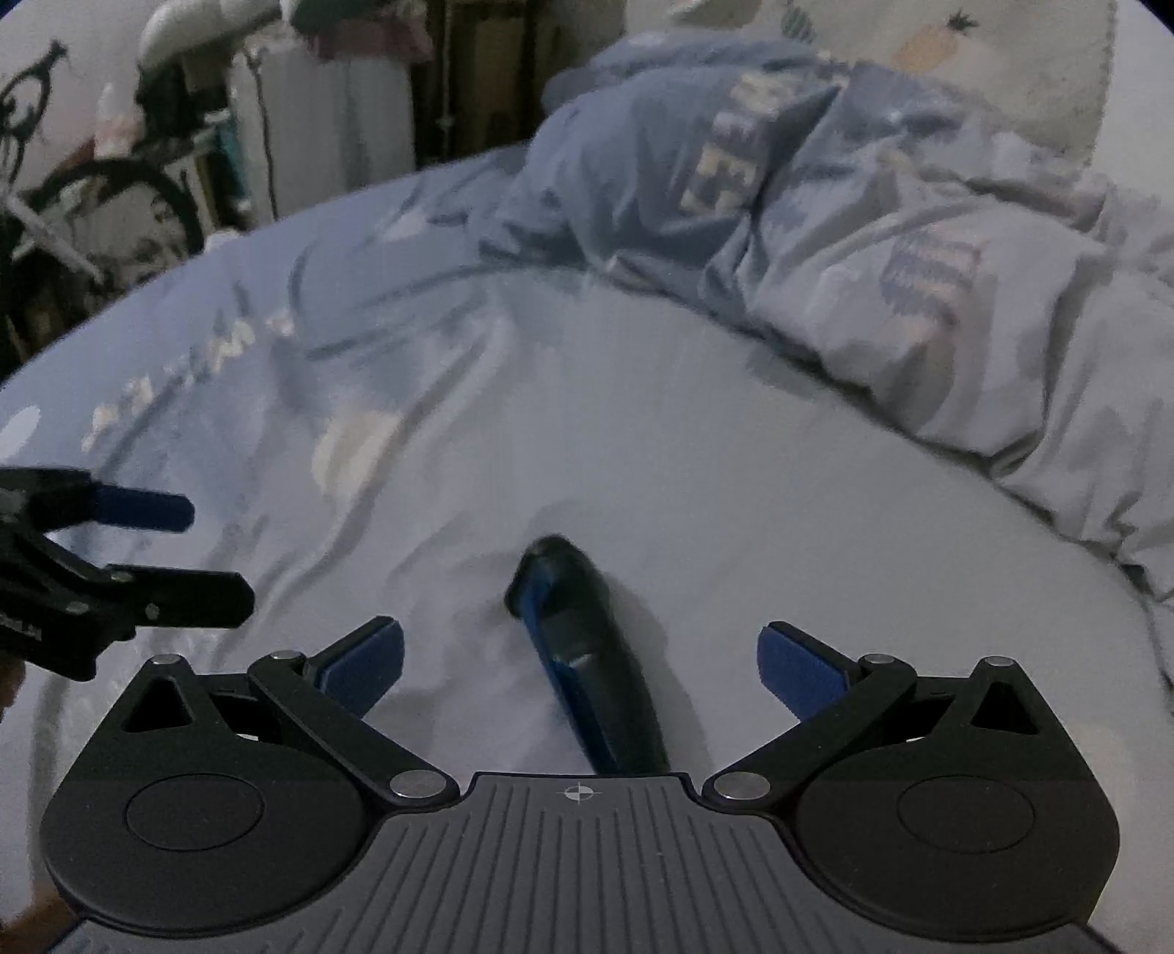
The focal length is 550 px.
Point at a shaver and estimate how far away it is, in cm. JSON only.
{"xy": [587, 660], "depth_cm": 25.4}
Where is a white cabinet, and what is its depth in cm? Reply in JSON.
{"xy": [330, 124], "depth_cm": 81.9}
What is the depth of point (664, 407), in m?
0.421
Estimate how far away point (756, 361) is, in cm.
46.6
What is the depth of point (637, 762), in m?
0.227
